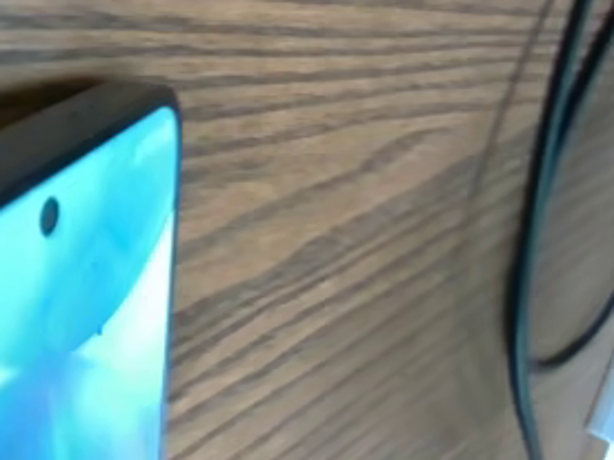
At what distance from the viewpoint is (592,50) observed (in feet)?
0.739

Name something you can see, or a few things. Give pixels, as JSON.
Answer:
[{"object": "cable", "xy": [541, 205]}]

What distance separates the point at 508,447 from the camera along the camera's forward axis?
1.053 feet

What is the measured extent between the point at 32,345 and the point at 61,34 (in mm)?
37

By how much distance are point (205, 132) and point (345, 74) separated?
3.5 centimetres

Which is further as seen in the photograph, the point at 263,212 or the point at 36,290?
the point at 263,212

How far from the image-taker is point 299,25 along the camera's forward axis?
4.61 inches

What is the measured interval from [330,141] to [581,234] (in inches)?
7.13

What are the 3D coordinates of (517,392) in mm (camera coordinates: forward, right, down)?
(281, 77, 61)

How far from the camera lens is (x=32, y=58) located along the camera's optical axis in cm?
8.0

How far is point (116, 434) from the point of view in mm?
94

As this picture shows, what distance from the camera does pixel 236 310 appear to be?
0.129 meters

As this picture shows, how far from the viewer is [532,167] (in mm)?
219

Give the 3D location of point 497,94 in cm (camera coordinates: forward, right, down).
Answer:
(18.4, 4.4, -3.2)

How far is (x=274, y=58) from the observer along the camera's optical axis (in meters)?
0.115

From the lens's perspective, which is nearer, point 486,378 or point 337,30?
point 337,30

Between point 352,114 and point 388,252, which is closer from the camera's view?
point 352,114

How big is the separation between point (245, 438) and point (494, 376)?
0.469 feet
